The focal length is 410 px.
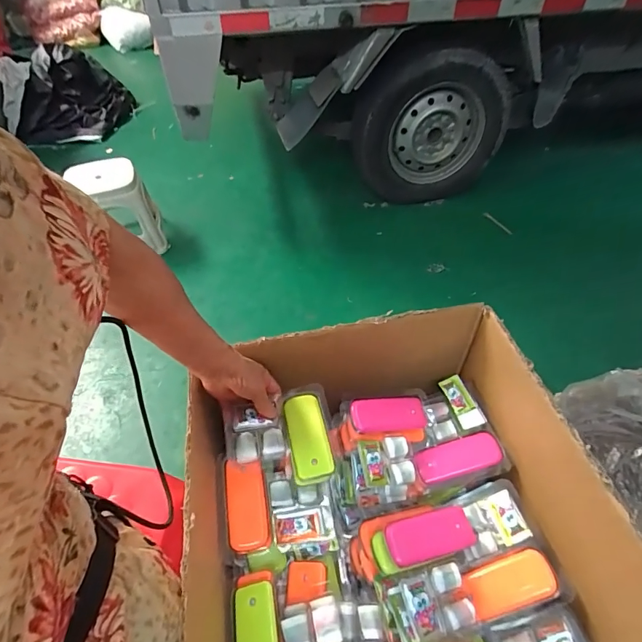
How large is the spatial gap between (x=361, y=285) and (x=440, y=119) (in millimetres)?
718

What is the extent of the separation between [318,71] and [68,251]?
156.2 centimetres

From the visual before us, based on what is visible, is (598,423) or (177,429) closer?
(598,423)

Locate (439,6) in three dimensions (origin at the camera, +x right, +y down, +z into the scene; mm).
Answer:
(360, -955, 1250)

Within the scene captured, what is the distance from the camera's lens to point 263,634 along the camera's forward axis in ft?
1.345

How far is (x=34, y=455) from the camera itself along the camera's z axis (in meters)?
0.172

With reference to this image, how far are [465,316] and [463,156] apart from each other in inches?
55.65

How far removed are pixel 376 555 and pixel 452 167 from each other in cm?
165.4

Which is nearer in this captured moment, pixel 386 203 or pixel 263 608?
pixel 263 608

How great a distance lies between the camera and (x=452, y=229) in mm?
1724

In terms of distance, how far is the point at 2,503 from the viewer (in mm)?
163

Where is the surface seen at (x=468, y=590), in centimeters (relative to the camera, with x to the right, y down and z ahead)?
(16.2, 29.6, 45.1)

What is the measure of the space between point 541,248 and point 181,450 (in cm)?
161.0

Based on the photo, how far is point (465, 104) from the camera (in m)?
1.561

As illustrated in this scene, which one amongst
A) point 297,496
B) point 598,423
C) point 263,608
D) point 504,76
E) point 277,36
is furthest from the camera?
point 504,76

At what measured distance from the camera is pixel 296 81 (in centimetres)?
161.3

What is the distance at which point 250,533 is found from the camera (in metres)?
0.474

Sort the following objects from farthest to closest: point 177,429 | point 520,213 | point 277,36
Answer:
point 520,213
point 277,36
point 177,429

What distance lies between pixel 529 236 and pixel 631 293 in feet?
1.448

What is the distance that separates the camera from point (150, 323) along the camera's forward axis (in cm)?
37.4

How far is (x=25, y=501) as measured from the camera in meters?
0.171

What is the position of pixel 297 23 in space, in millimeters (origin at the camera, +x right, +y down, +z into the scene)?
(-69, -873, 1207)

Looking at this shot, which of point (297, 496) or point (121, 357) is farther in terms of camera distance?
point (121, 357)
